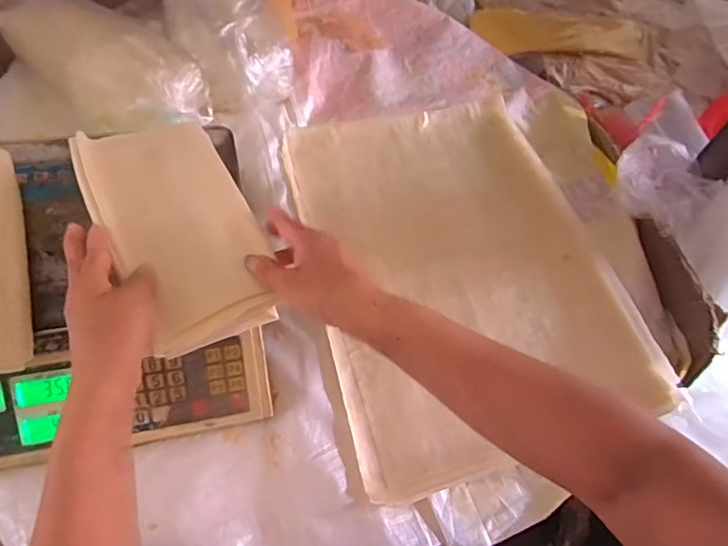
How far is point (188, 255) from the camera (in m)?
0.428
